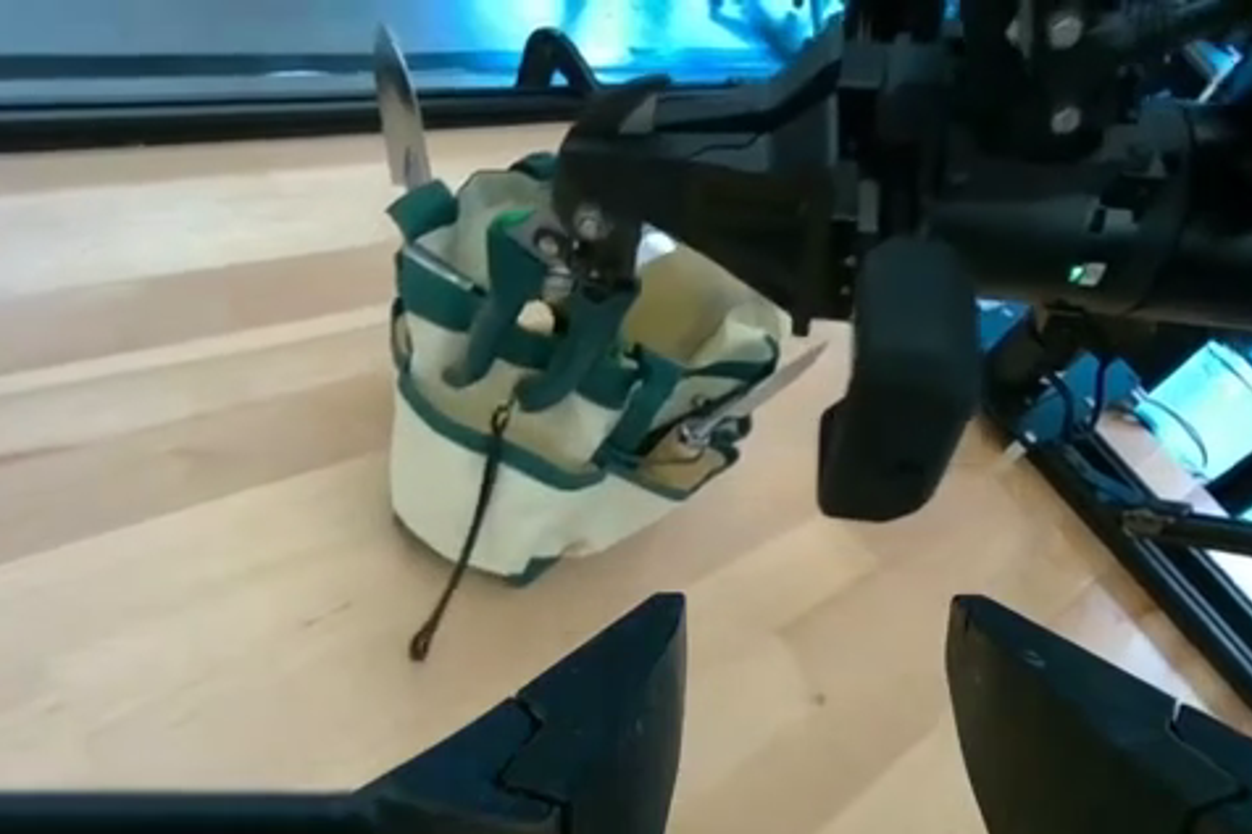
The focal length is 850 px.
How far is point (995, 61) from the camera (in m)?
0.184
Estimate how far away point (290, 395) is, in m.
0.434
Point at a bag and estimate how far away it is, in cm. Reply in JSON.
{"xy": [551, 390], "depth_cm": 31.9}
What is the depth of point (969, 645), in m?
0.097
